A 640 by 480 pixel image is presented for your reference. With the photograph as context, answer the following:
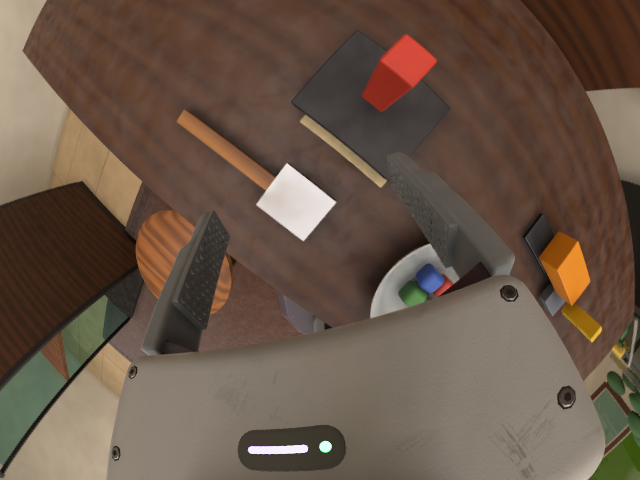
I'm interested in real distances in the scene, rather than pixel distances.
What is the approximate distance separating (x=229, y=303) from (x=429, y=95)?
59.93 inches

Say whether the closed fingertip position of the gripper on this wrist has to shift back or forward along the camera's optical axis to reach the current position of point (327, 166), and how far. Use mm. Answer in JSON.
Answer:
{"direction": "forward", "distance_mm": 136}

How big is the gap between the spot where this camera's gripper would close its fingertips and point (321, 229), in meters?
0.162

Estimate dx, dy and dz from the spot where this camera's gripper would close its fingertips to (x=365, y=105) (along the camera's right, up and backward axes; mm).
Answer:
(56, 109, -81)

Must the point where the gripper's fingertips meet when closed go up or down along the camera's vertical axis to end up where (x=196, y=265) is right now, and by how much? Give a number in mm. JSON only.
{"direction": "down", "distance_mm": 37}

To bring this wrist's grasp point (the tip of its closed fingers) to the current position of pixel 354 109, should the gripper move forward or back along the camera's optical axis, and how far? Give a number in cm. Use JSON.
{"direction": "forward", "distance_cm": 8.3}

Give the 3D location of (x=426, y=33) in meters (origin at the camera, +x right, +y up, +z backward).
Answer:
(0.129, 0.250, -0.214)

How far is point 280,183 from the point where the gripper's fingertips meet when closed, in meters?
0.141

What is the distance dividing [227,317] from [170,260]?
902 mm

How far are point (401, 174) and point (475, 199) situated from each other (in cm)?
23.3

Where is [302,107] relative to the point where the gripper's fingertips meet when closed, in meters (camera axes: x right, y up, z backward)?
(-0.007, 0.108, -0.085)

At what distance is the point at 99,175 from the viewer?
4.074 ft

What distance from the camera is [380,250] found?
1.019 feet

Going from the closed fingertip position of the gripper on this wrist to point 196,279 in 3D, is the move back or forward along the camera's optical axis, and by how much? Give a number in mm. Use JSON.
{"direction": "back", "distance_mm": 38}

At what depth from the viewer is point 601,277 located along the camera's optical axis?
12.06 inches

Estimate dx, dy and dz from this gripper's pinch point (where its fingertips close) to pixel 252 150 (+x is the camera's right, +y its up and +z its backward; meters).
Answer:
(-0.069, 0.080, -0.133)

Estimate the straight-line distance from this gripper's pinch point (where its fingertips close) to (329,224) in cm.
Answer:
16.1

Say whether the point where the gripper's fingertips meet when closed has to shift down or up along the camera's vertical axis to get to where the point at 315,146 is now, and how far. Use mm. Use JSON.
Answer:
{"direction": "up", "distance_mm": 81}

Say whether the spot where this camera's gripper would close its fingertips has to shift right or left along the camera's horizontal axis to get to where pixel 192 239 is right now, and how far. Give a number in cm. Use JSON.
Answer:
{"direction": "left", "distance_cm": 5.7}

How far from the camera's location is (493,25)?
0.194 metres
